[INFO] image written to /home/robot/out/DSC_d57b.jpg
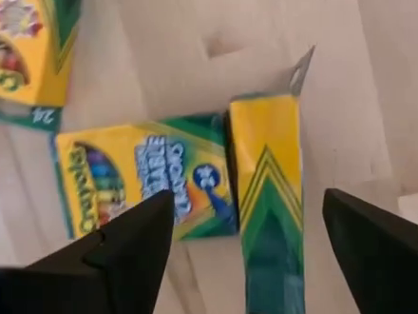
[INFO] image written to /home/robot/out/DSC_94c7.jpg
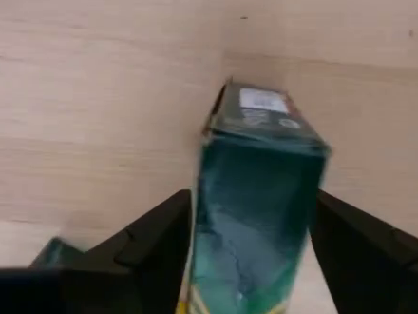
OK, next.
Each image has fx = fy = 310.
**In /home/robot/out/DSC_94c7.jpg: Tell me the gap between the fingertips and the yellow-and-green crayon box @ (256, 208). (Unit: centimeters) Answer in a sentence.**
The gap between the jaw tips and the yellow-and-green crayon box @ (256, 208) is about 4.0 centimetres.

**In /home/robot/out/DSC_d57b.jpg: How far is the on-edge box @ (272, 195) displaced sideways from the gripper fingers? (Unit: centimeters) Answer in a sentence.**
In the left-right direction, the on-edge box @ (272, 195) is displaced from the claw by 0.9 centimetres to the right.

